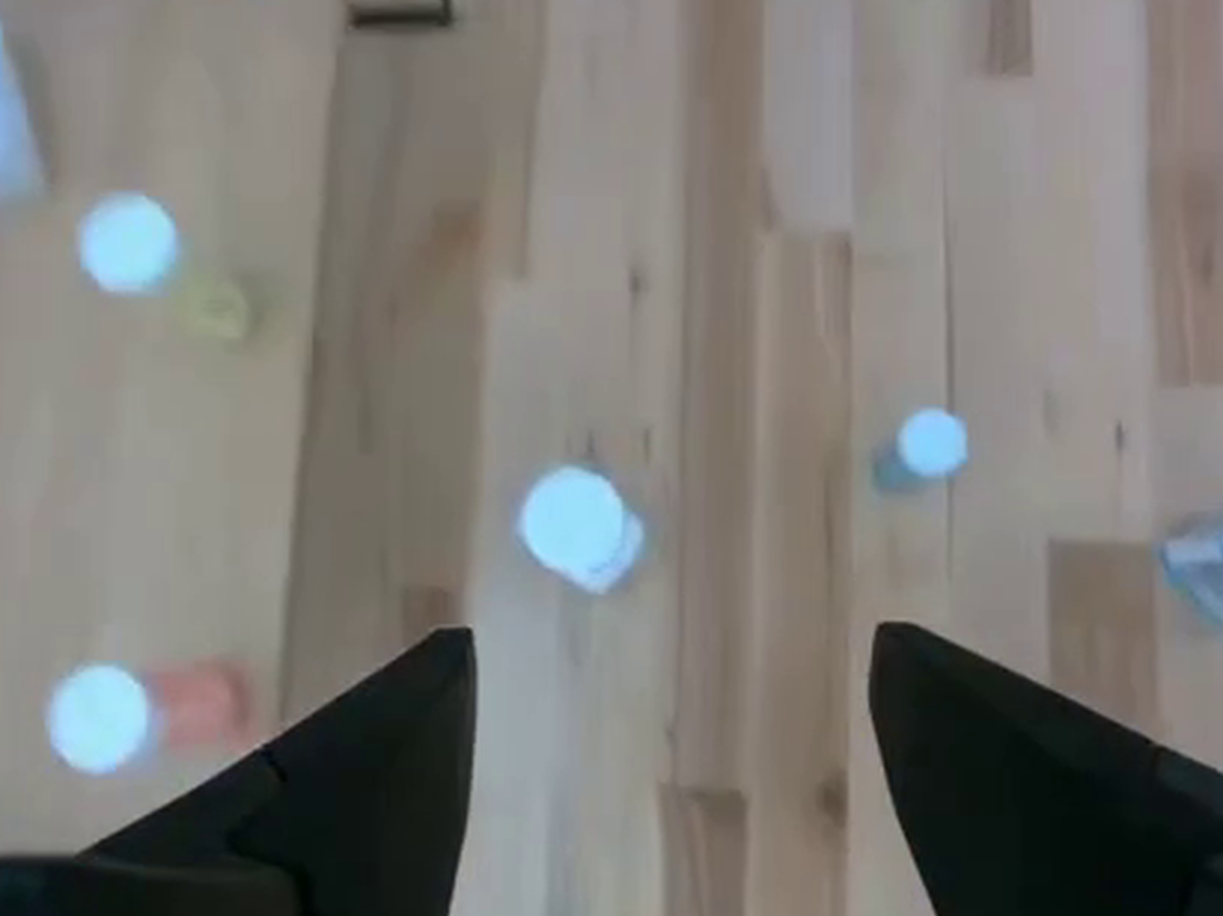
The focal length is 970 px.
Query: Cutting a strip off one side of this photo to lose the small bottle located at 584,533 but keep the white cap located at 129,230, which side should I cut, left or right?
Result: right
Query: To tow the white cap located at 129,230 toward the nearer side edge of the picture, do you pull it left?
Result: yes
